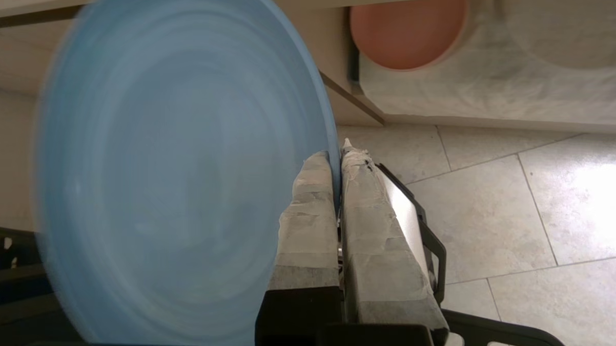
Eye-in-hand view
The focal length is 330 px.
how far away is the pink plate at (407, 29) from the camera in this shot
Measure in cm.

60.5 centimeters

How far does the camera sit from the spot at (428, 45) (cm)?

58.9 centimeters

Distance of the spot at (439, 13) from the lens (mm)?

584 millimeters

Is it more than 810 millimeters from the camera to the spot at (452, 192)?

Yep

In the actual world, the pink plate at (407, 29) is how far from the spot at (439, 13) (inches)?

2.3 inches

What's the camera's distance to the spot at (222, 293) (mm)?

183 millimeters

